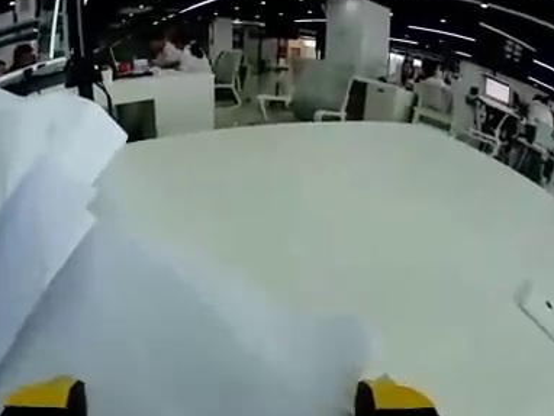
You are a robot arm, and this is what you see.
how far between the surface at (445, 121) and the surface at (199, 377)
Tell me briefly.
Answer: Around 3441 millimetres.
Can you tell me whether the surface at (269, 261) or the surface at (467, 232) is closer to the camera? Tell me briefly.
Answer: the surface at (269, 261)
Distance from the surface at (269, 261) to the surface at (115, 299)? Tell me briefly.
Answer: 98 millimetres or so.
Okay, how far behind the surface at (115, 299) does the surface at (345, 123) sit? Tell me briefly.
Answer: Close to 472 millimetres.
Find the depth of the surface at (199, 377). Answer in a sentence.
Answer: It's 114 millimetres away.
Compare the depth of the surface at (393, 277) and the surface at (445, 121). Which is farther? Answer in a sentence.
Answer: The more distant is the surface at (445, 121).
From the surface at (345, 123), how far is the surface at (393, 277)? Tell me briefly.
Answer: approx 485 millimetres
